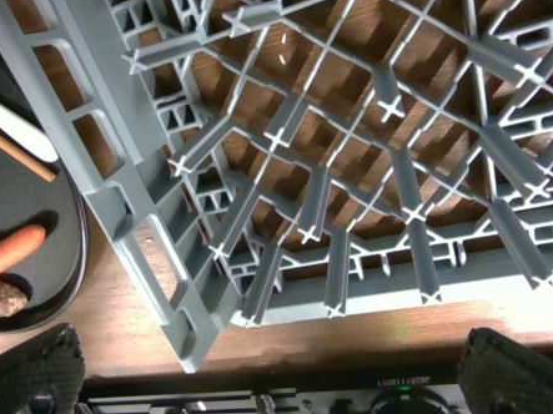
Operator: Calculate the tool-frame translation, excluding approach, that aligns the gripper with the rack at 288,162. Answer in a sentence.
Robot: Go 1.1 cm right and 2.6 cm down.
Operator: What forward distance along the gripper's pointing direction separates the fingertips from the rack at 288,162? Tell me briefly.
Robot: Looks like 20.2 cm.
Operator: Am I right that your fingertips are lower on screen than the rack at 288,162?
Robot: Yes.
